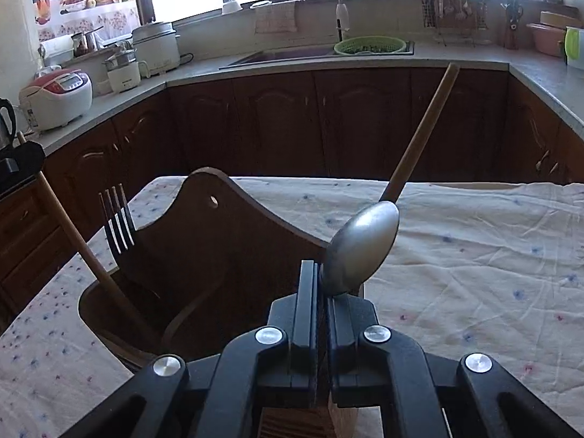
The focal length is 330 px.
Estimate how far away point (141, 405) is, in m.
0.054
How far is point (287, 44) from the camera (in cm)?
165.7
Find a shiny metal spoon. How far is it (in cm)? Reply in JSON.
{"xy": [358, 248], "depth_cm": 10.1}
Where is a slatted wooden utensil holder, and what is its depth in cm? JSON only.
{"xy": [218, 253], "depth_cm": 16.2}
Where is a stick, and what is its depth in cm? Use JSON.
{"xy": [51, 200], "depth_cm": 13.9}
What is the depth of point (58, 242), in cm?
87.2
